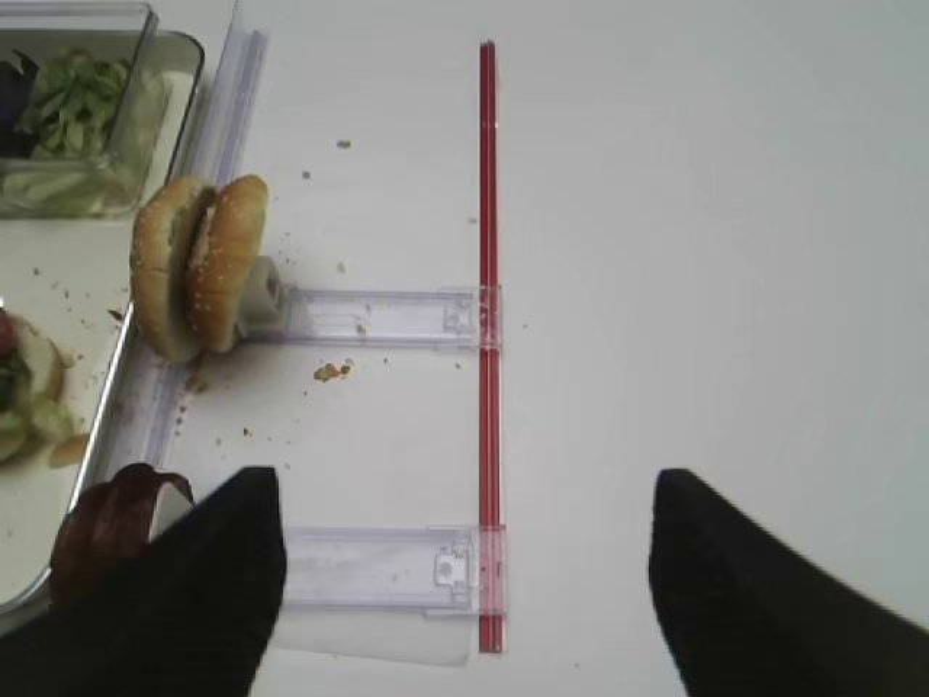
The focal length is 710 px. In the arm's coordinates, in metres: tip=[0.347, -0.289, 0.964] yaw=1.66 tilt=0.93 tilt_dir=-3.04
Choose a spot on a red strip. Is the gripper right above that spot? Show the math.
Red strip: pixel (491, 623)
Where the gripper would land: (469, 671)
Offset right in the picture ≈ 0.009 m
Offset up in the picture ≈ 0.018 m
Picture right, in the arm's axes = (cos(yaw), sin(yaw)) = (cos(1.66), sin(1.66)) = (-0.089, 0.996)
Picture up, in the arm's axes = (-sin(yaw), cos(yaw)) = (-0.996, -0.089)
Move = offset right × picture right + offset up × picture up = 0.009 × (-0.089, 0.996) + 0.018 × (-0.996, -0.089) = (-0.019, 0.007) m
New position = tip + move = (0.347, -0.289) + (-0.019, 0.007) = (0.328, -0.282) m
Distance to move = √((-0.019)² + 0.007²) = 0.02025 m
Lined up (within 0.02 m)? 0.02025 ≥ 0.02, so no
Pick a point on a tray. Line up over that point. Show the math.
Tray: pixel (66, 296)
Where the gripper would land: (469, 671)
Offset right in the picture ≈ -0.221 m
Offset up in the picture ≈ 0.183 m
Picture right, in the arm's axes = (cos(yaw), sin(yaw)) = (cos(1.66), sin(1.66)) = (-0.089, 0.996)
Picture up, in the arm's axes = (-sin(yaw), cos(yaw)) = (-0.996, -0.089)
Move = offset right × picture right + offset up × picture up = -0.221 × (-0.089, 0.996) + 0.183 × (-0.996, -0.089) = (-0.163, -0.236) m
New position = tip + move = (0.347, -0.289) + (-0.163, -0.236) = (0.184, -0.525) m
Distance to move = √((-0.163)² + (-0.236)²) = 0.287 m
Lined up before the move (within 0.02 m)? 0.287 ≥ 0.02, so no
